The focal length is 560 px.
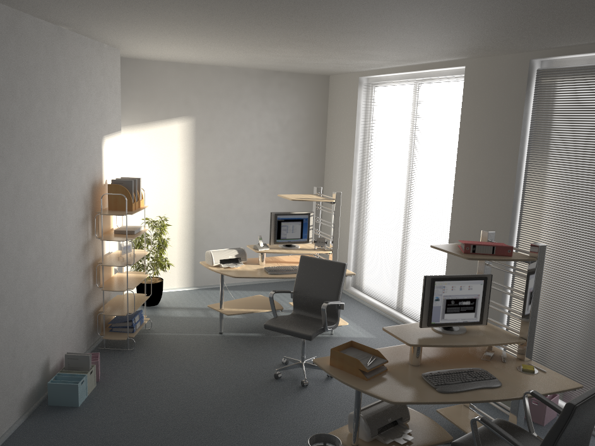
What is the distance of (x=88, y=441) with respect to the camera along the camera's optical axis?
157 inches

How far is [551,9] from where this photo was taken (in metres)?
3.18

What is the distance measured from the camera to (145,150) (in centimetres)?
710

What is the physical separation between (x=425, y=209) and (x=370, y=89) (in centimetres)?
186

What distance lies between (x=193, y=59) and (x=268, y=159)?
5.84 feet

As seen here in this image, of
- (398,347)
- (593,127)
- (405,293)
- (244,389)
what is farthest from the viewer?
(405,293)

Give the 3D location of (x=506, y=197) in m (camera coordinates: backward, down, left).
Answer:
(-5.13, -0.23, -1.91)

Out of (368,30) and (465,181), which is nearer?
(368,30)

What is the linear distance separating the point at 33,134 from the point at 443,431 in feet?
12.0

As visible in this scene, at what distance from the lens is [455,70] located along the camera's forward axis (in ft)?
19.3

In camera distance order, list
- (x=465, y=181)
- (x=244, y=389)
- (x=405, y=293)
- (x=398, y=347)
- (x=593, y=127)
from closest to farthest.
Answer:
(x=398, y=347) < (x=593, y=127) < (x=244, y=389) < (x=465, y=181) < (x=405, y=293)

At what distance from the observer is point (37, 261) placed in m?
4.37

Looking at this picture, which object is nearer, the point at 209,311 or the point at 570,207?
the point at 570,207

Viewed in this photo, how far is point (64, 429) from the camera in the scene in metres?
4.11

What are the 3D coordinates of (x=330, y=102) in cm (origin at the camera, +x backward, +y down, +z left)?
(-804, -173, -47)

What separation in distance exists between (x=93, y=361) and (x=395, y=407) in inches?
104

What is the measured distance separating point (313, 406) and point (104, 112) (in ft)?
11.5

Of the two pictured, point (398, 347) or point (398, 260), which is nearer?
point (398, 347)

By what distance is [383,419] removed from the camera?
3.70m

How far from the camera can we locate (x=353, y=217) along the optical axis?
7.67 metres

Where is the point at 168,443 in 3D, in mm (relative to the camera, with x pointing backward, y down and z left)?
(-4006, 1585, 926)

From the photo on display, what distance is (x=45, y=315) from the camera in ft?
14.9

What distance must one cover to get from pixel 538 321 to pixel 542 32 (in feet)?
8.07
